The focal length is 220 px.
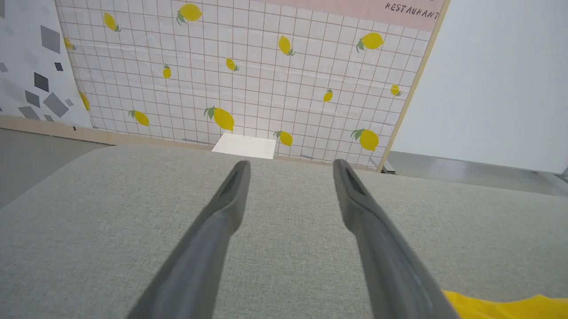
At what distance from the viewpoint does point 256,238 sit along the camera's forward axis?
234 mm

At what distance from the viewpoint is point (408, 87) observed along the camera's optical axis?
2.525 feet

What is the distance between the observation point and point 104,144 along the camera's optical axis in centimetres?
96.3

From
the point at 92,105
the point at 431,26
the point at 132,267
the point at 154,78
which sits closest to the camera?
the point at 132,267

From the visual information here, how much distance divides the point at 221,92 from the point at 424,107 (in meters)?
0.898

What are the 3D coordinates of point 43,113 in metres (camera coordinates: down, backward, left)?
(-0.175, -0.914, 1.074)

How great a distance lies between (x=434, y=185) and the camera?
385mm

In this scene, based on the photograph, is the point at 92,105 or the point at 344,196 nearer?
the point at 344,196

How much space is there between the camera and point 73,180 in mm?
290

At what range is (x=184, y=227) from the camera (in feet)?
0.773

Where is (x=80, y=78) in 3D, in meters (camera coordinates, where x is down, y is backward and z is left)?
(-0.288, -0.811, 0.792)

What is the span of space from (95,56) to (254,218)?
36.66 inches

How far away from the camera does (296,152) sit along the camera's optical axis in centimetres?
92.8

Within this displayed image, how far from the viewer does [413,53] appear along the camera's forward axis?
713 mm

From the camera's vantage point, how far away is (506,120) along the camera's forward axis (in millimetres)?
989

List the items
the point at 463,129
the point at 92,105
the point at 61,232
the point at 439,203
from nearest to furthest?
the point at 61,232
the point at 439,203
the point at 92,105
the point at 463,129

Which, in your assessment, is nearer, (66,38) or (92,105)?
(66,38)

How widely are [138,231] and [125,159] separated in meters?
0.168

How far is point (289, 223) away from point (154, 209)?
163mm

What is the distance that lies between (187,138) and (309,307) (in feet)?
2.914

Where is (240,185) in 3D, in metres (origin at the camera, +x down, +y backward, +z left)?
(0.014, -0.092, 0.018)

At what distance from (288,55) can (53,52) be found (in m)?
0.872

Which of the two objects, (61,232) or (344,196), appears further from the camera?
(61,232)
